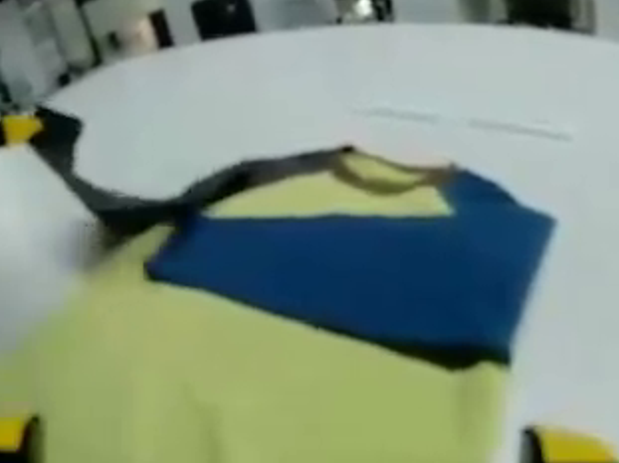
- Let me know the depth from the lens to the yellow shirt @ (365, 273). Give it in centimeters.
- 29.0 cm
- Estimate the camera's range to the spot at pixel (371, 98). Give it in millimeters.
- 585 mm
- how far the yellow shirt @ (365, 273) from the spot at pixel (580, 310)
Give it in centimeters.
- 15.1 cm
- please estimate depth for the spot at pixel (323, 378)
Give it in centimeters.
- 22.8 cm
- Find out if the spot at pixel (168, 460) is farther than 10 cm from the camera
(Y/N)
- Y
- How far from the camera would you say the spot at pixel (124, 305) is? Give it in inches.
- 12.3 in
